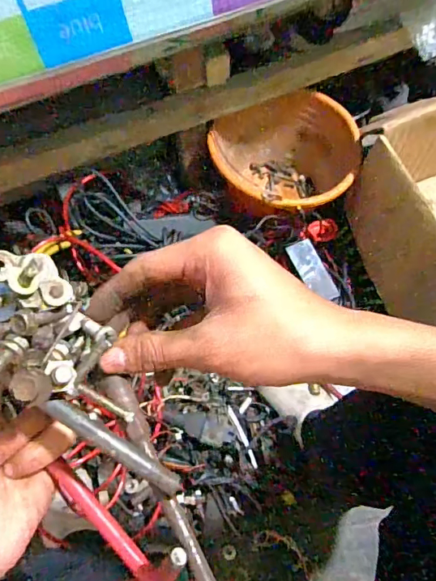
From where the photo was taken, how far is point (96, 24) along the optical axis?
48.3 centimetres

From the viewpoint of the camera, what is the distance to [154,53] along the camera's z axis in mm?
549

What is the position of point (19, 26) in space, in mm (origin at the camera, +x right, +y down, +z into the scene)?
(-196, -261, 454)

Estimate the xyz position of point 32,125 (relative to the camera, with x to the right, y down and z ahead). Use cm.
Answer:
(-26.5, -23.5, 65.5)

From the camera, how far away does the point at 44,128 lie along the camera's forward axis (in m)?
0.66

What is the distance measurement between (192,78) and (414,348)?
0.58 meters

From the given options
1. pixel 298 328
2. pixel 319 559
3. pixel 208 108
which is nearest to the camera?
pixel 298 328

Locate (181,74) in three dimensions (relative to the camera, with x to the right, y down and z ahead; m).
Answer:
(-0.052, -0.312, 0.662)

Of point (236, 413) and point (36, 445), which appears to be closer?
point (36, 445)

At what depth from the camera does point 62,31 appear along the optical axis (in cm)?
47.5

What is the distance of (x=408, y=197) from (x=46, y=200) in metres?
0.55

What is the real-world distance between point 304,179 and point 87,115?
0.43 metres

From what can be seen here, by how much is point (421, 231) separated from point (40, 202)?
57.2 cm

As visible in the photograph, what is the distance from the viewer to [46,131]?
2.167 feet

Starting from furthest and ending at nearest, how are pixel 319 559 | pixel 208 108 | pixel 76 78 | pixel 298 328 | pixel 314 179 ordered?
pixel 314 179
pixel 208 108
pixel 319 559
pixel 76 78
pixel 298 328

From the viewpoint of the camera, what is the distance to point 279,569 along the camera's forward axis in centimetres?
65.3

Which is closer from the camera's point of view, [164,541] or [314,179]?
[164,541]

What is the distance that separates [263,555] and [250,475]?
0.11 meters

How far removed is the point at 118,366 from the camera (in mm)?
232

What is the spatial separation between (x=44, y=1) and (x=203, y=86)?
278 mm

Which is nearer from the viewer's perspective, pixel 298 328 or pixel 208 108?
pixel 298 328

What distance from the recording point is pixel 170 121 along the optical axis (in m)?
0.72

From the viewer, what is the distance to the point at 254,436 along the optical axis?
0.69m
